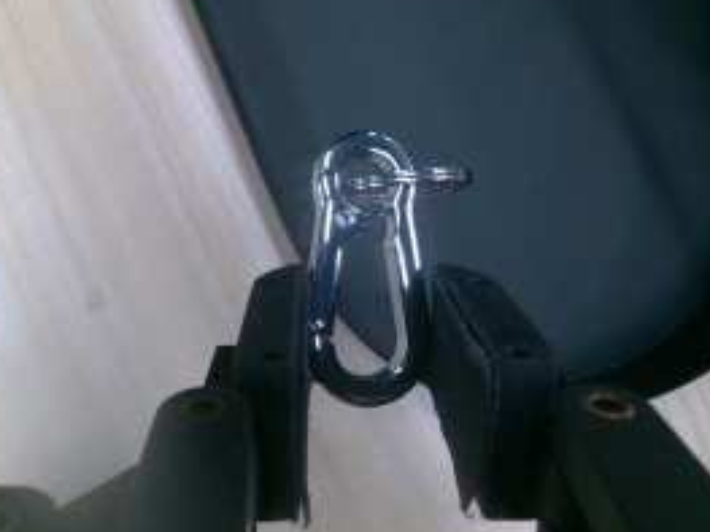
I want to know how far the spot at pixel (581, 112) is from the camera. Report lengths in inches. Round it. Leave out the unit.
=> 7
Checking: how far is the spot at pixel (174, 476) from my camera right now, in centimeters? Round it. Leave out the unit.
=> 6
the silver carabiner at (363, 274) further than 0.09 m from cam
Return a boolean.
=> True
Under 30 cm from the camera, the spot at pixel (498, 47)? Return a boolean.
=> True
